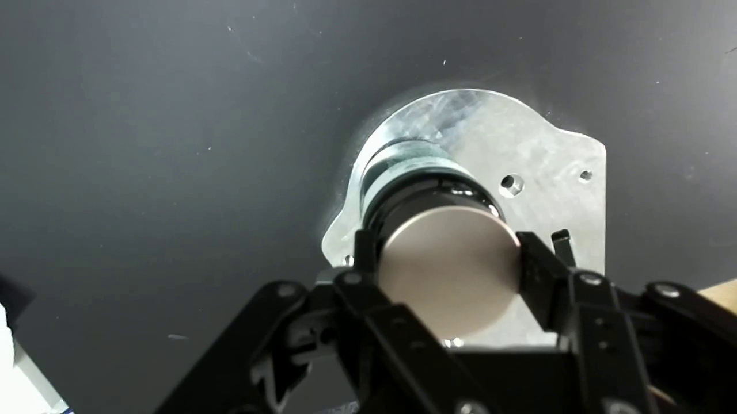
direct distance the shiny metal plate at [558, 157]–the vial at [452, 269] - 154 millimetres.
the point at [499, 224] → the point at [658, 114] length - 206 millimetres.
front-most of the shiny metal plate at [558, 157], the vial at [452, 269] - The vial.
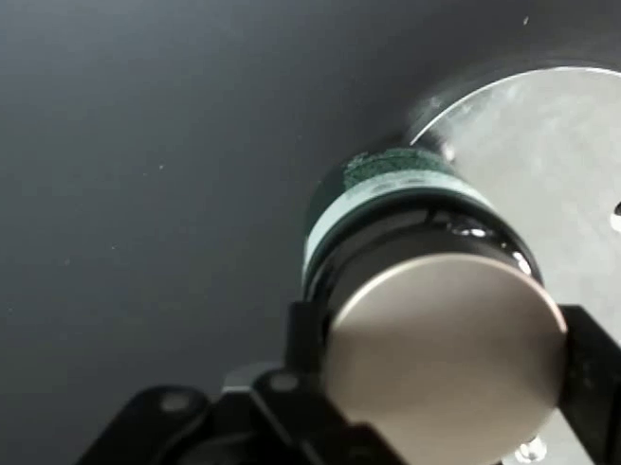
direct distance the point at [38, 414]–the point at [536, 200] - 270 millimetres.
the metal plate at [585, 151] → the point at [545, 112] length - 23 millimetres.
front-most of the point at [251, 316], the metal plate at [585, 151] - The metal plate at [585, 151].
